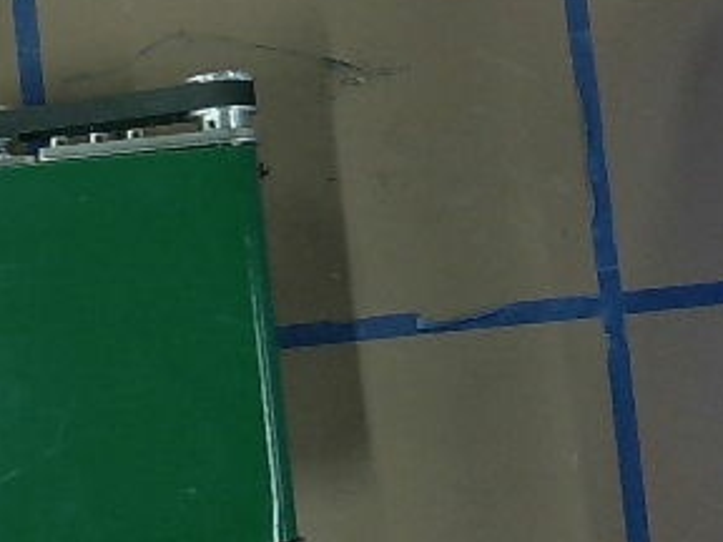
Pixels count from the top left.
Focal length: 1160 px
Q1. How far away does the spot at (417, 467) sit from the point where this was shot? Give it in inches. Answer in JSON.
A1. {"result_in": 19.6}

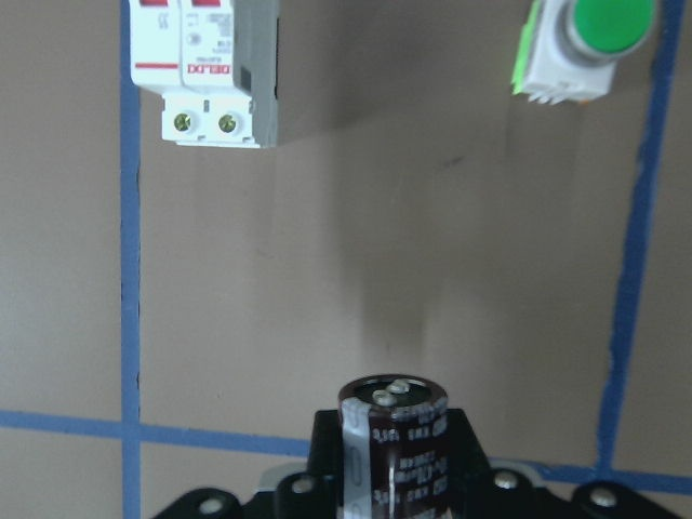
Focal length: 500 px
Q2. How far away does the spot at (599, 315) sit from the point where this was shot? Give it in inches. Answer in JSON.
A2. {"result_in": 9.2}

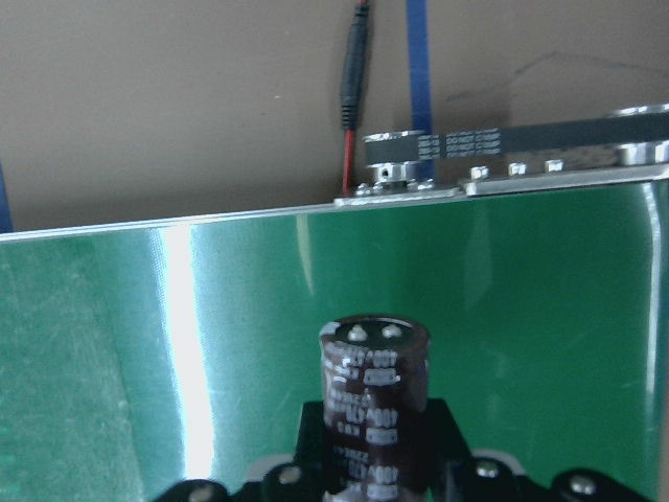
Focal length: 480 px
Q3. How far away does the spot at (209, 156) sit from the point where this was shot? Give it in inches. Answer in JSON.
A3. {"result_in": 10.1}

